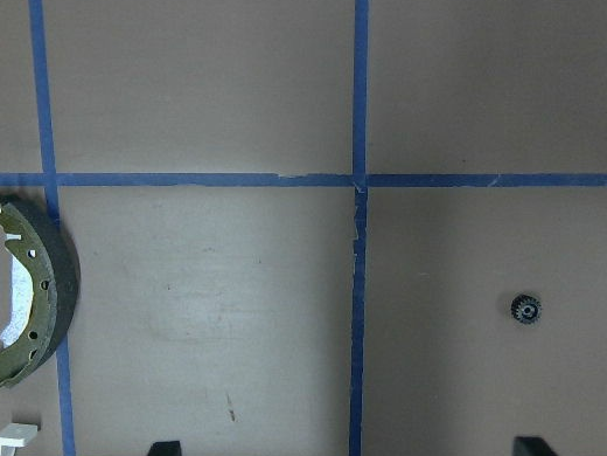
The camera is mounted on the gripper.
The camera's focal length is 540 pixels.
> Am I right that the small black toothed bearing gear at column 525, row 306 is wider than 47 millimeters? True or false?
False.
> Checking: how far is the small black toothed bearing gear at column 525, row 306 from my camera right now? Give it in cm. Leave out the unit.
42.7
